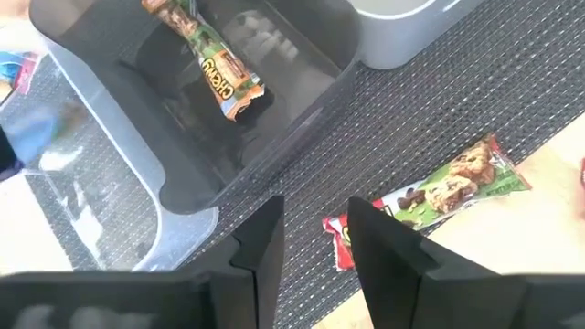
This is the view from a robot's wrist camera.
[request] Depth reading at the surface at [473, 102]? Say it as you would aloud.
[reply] nineteen centimetres
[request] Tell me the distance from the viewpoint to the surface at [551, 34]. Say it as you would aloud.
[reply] eighteen centimetres
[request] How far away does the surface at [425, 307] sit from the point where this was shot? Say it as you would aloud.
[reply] six centimetres
